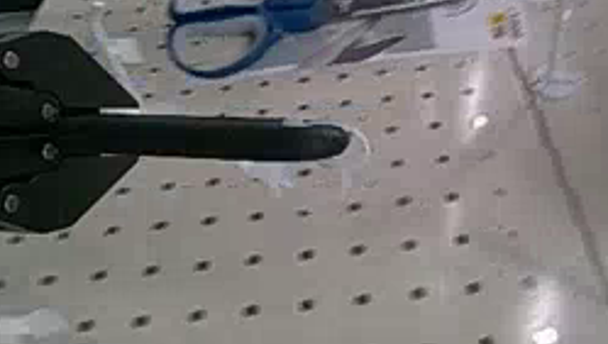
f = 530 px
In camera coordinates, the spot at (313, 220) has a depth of 31.1 cm.
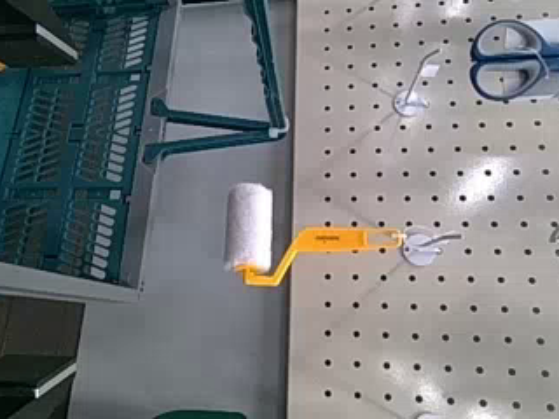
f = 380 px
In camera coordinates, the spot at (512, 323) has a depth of 37.5 cm.
